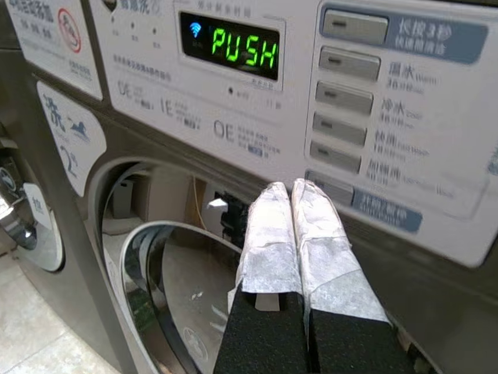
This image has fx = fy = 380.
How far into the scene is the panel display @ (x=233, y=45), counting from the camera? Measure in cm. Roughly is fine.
20 centimetres
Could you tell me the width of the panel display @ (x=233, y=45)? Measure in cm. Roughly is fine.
2 centimetres
